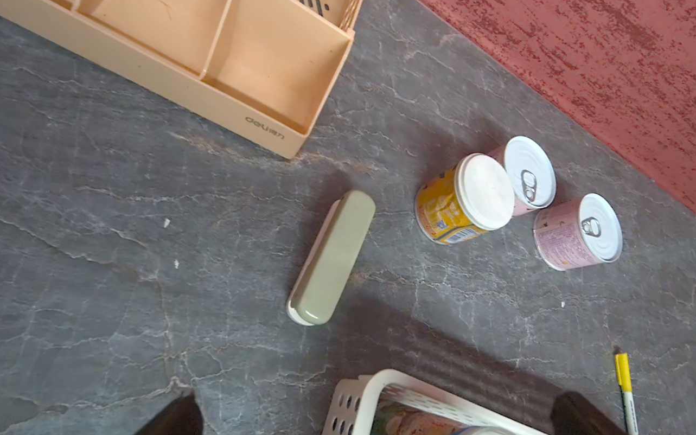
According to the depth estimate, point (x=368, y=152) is 36.5cm from the camera.
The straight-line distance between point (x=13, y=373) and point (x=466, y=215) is 31.4cm.
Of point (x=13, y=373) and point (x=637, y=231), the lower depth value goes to point (x=13, y=373).
